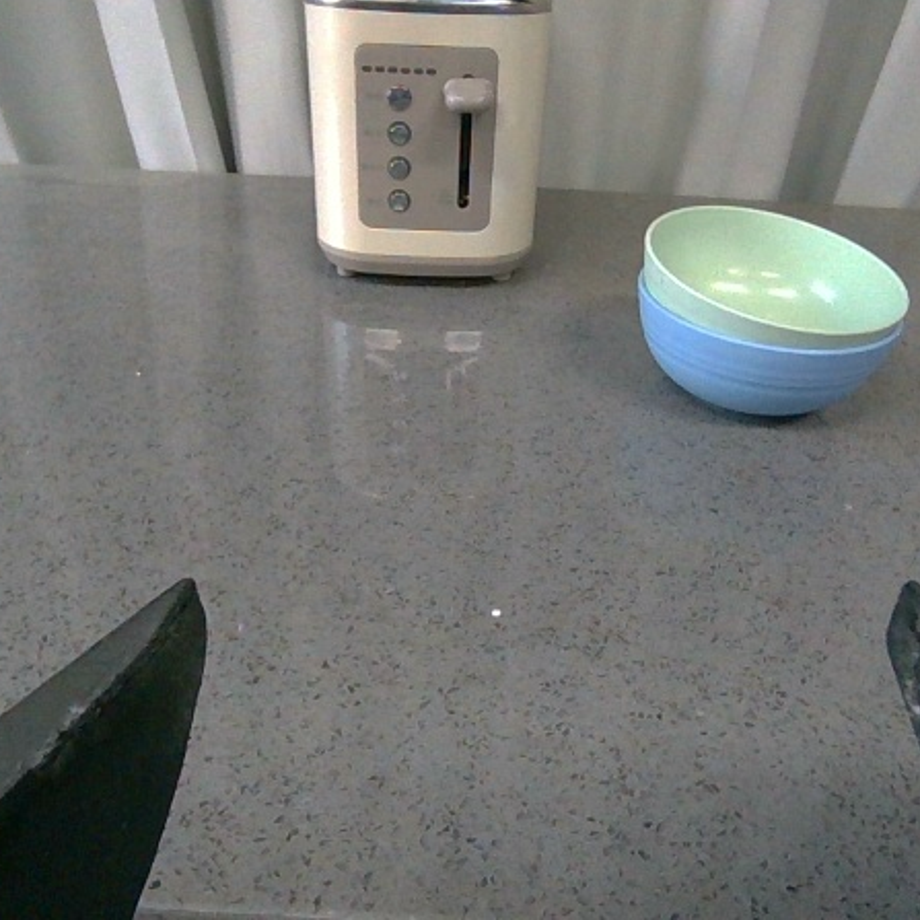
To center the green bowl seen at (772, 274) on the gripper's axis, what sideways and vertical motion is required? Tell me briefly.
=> Shift 17.6 cm to the right and 9.0 cm down.
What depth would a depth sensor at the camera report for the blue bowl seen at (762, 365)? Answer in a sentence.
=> The range from the camera to the blue bowl seen at (762, 365) is 38.9 cm.
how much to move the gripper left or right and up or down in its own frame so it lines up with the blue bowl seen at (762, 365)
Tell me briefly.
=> It's 13.4 cm to the right and 9.5 cm down.
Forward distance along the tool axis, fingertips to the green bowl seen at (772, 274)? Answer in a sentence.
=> The approach-axis offset between the TCP and the green bowl seen at (772, 274) is 39.1 cm.
